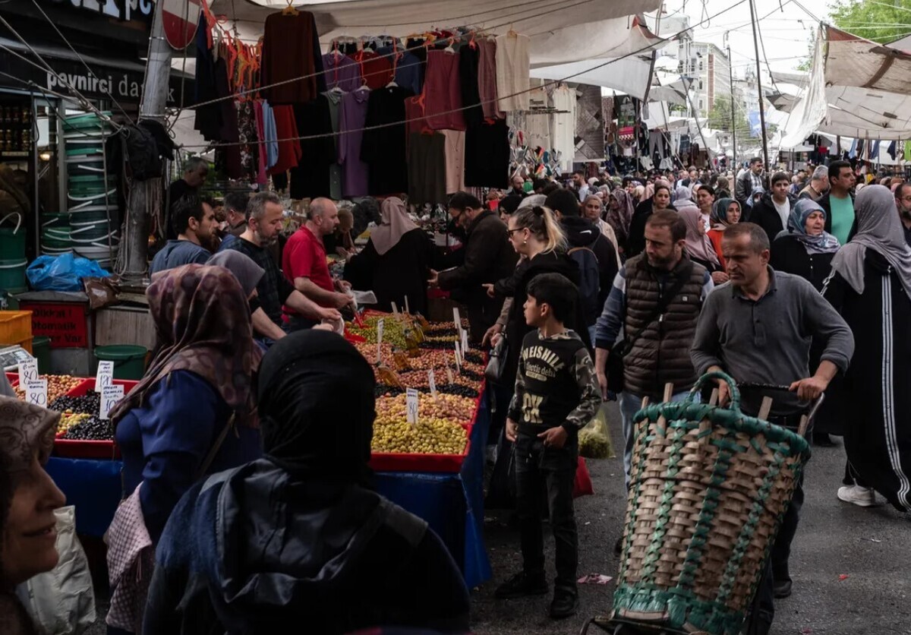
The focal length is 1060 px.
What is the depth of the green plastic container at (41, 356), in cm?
850.0
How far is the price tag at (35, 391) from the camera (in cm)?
568.4
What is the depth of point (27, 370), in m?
5.879
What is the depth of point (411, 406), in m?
5.848
